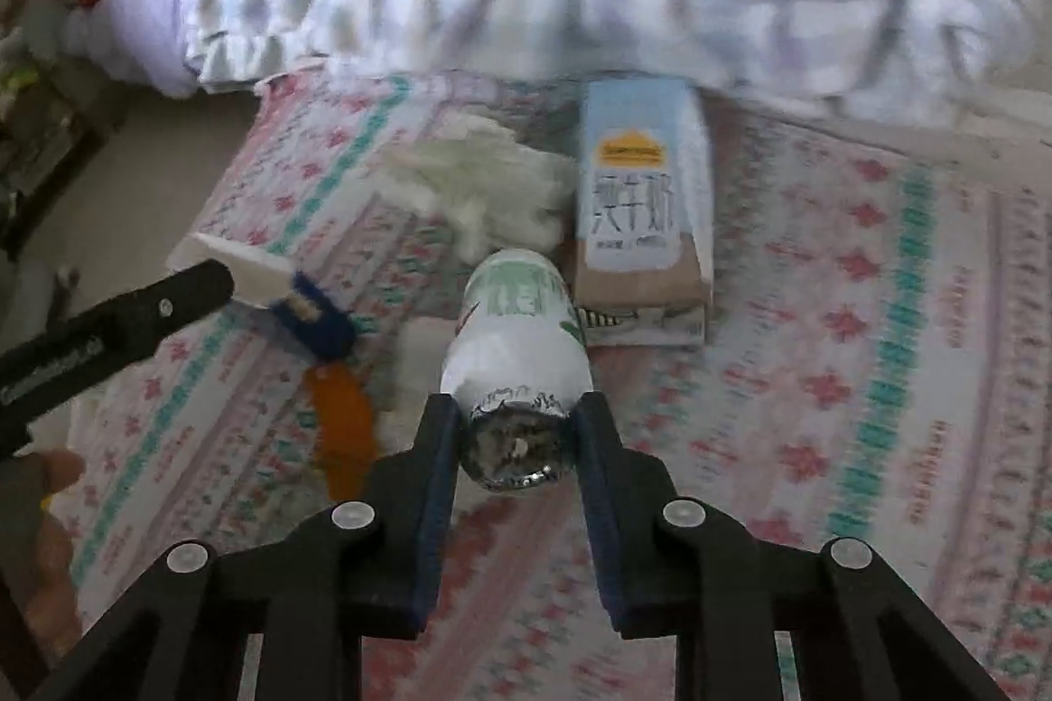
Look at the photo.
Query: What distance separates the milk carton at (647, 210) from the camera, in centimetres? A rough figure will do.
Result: 20 centimetres
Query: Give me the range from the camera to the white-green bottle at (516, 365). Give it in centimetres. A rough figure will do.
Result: 12 centimetres
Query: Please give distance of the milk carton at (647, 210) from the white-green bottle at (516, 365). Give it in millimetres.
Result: 102 millimetres
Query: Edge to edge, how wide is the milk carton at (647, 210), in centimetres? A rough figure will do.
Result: 5 centimetres
